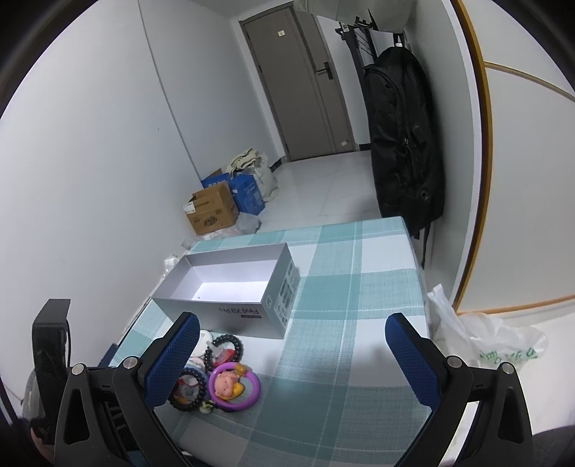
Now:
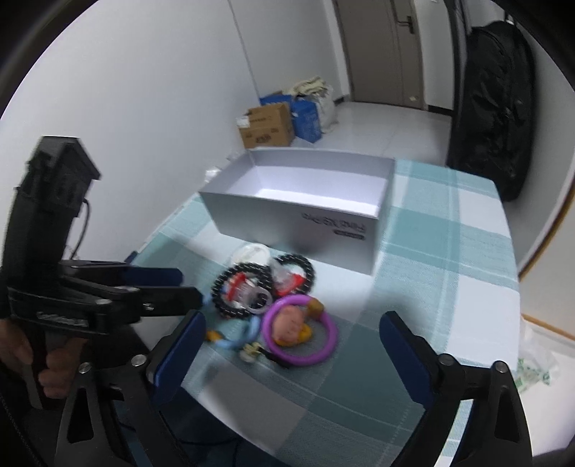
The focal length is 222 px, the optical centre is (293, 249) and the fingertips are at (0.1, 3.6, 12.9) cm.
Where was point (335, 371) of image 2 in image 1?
[264, 411]
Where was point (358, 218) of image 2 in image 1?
[250, 305]
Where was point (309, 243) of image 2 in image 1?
[235, 325]
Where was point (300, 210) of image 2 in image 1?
[217, 306]
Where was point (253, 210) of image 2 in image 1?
[191, 308]
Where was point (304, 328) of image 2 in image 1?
[236, 385]
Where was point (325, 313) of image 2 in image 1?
[251, 373]
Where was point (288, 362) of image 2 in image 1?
[228, 409]
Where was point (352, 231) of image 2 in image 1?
[252, 314]
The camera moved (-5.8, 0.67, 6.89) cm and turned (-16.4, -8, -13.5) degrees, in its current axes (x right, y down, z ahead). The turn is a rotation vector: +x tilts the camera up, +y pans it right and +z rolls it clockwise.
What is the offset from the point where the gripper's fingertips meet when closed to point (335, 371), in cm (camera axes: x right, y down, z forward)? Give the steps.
Match in image 1: (264, 411)
Lens distortion: too large to triangulate
Depth by eye ≈ 13.2 cm
Right of the camera ≈ 2.8 cm
Down from the camera ≈ 8.2 cm
Offset = (right, down, depth) - fingertips = (2.8, 8.2, 13.2) - (0.1, 3.6, 12.9) = (2.7, 4.6, 0.3) cm
Is that point where the fingertips would close? no
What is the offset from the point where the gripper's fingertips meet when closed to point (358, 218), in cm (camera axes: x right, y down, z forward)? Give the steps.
Match in image 1: (250, 305)
Lens distortion: small
Corrected for the turn = (250, 305) rotated by (16.4, 8, 13.5) degrees = (278, 233)
Parallax in x = 278 - 358 = -80 px
Pixels from centre = 278 - 293 = -15 px
Depth = (focal length × move right - pixels from centre × move ahead) / parallax = (222 × (-5.8) - (-15) × 6.89) / (-80) = (-1287.6 - (-103.35)) / (-80) = -1184.25 / (-80) = 14.8 cm
Right of the camera ≈ 4.5 cm
Down from the camera ≈ -2.2 cm
Offset = (right, down, depth) - fingertips = (4.5, -2.2, 14.8) - (0.1, 3.6, 12.9) = (4.4, -5.8, 1.9) cm
Is that point where the fingertips would close? no
